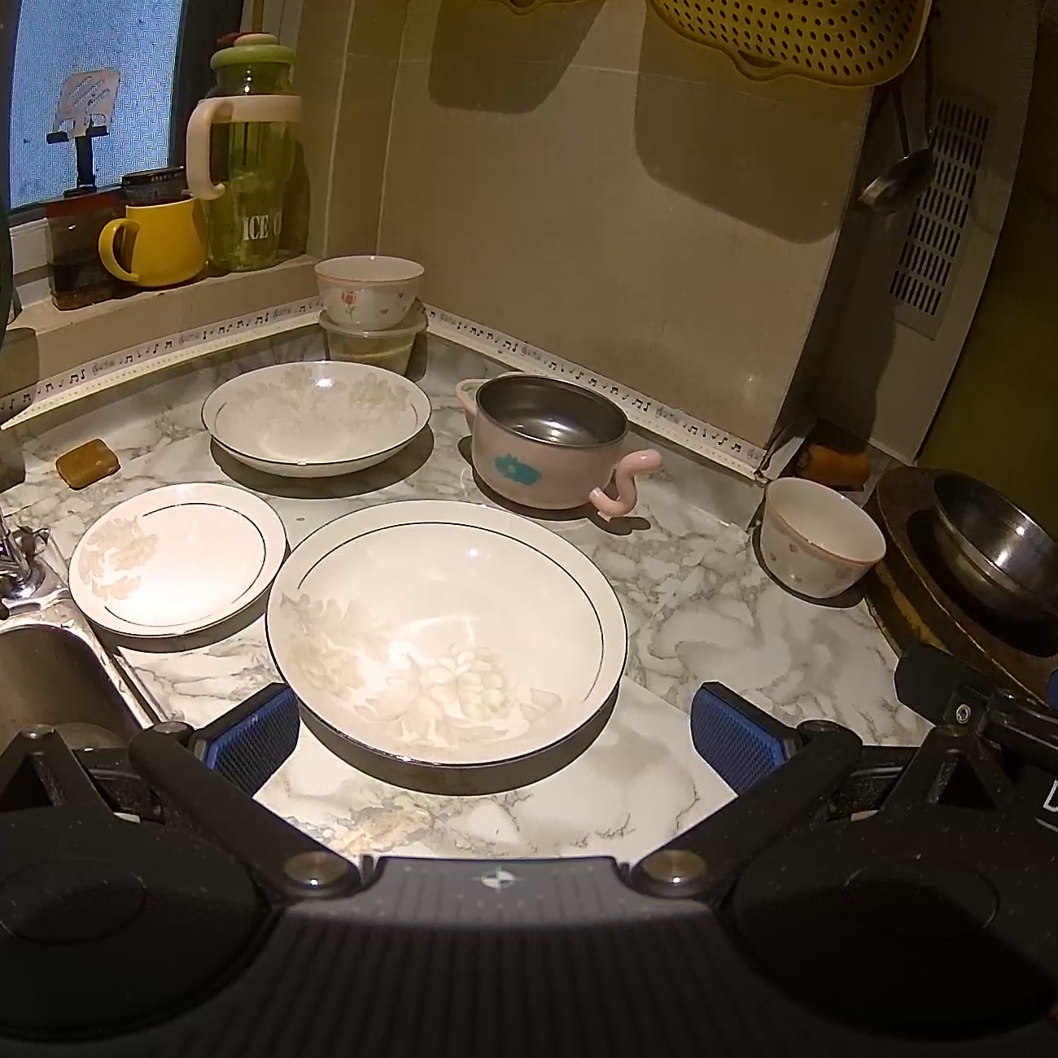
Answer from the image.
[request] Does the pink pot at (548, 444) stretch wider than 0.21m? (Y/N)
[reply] N.
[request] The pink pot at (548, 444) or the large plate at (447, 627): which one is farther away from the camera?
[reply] The pink pot lies farther out.
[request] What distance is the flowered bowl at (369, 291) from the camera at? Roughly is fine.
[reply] Maybe 0.54m.
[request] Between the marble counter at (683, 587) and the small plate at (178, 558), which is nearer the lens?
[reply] Closer: the small plate
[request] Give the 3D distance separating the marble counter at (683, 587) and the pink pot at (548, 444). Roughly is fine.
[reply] 0.14m
